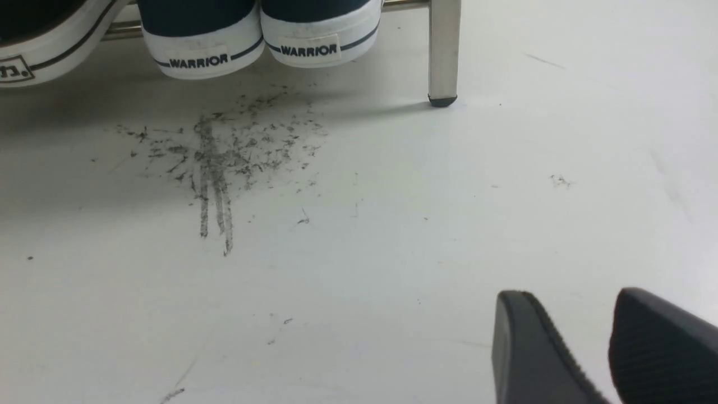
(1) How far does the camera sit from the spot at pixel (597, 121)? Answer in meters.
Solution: around 0.366 m
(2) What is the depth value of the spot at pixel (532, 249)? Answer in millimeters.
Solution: around 285 mm
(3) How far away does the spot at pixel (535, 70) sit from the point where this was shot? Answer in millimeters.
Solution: around 420 mm
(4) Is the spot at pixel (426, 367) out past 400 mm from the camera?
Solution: no
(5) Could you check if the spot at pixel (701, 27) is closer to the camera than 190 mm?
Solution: no
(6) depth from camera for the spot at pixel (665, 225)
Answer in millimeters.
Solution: around 292 mm
